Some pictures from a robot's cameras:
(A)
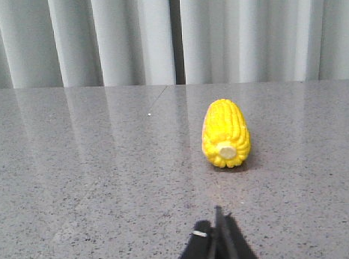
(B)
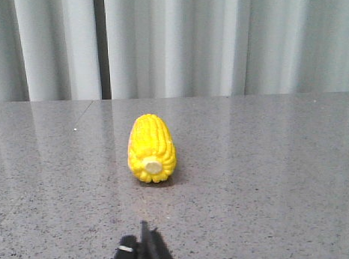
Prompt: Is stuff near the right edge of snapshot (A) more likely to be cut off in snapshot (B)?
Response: No

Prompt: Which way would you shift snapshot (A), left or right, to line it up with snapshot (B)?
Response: Left

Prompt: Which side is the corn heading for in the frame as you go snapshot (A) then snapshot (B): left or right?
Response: Left

